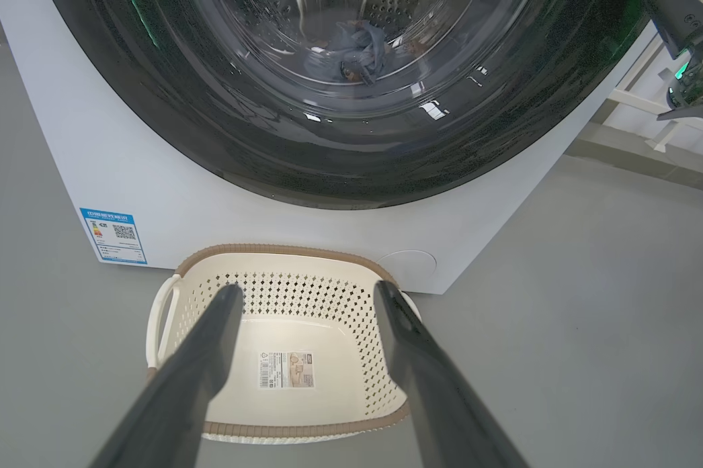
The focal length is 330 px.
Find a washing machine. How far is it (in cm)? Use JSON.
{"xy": [353, 126], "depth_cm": 31.4}
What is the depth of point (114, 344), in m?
0.431
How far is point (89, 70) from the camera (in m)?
0.272
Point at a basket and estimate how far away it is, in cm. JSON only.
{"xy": [310, 391], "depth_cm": 43.6}
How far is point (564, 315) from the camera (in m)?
0.617
